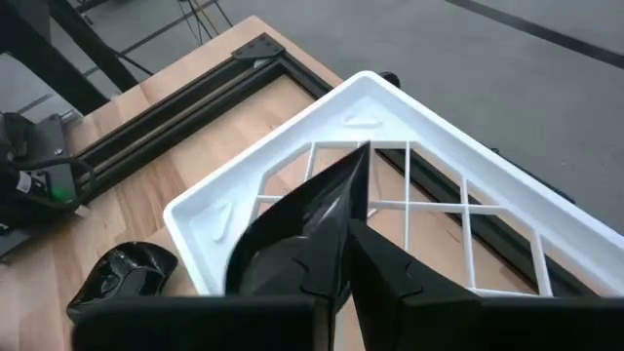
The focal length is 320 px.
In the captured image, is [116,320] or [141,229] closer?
[116,320]

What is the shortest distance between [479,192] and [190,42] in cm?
212.4

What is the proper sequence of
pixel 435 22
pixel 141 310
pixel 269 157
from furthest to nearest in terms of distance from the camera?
1. pixel 435 22
2. pixel 269 157
3. pixel 141 310

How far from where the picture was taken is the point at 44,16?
768 mm

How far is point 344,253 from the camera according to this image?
4.03 inches

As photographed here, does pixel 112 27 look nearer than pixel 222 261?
No

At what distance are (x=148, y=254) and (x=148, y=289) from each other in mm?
33

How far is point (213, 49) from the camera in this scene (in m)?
0.511

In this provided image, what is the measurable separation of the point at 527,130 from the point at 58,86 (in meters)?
1.503

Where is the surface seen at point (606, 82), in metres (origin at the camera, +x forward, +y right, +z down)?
(1.231, 1.156, -0.372)

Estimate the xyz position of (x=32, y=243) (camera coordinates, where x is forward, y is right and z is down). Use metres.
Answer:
(0.376, -0.337, 0.080)

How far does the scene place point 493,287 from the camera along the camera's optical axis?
9.85 inches

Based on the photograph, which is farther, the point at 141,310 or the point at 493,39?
the point at 493,39

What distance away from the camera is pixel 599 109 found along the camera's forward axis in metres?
1.179

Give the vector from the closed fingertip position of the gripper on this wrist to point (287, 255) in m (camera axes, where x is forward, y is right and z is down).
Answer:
(0.016, -0.021, 0.013)

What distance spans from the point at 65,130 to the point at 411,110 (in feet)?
1.681

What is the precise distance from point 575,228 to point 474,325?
10.6 centimetres

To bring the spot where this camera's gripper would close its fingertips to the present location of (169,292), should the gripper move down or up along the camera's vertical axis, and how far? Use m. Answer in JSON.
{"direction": "down", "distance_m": 0.094}

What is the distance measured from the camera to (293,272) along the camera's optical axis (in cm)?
6.7

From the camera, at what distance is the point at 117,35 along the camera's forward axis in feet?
7.137

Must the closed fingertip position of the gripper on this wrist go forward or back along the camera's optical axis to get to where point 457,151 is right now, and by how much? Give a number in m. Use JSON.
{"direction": "forward", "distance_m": 0.034}

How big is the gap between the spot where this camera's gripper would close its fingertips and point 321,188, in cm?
2.6

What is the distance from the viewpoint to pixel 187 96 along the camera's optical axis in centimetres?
43.8

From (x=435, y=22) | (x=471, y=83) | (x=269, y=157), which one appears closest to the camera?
(x=269, y=157)

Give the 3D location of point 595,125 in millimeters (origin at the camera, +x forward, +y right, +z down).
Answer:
(1151, 1039, -190)

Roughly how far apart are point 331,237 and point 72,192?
41.5cm

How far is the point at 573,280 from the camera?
0.738 feet
